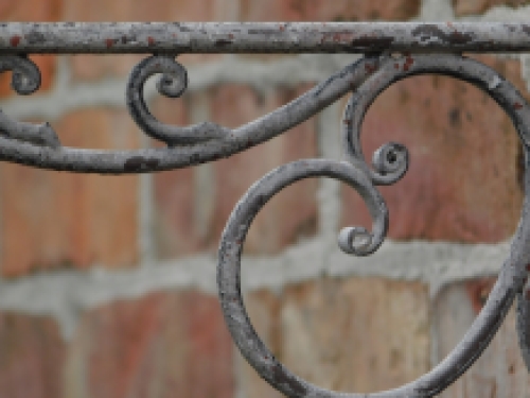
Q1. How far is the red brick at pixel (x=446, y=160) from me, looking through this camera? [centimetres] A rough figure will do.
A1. About 56 cm.

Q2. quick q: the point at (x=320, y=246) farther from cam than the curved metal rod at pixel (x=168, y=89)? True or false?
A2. True.

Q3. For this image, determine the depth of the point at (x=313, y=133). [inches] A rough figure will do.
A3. About 26 in.

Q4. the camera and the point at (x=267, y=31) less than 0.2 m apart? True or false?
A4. False.

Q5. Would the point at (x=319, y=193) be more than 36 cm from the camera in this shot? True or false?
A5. True.

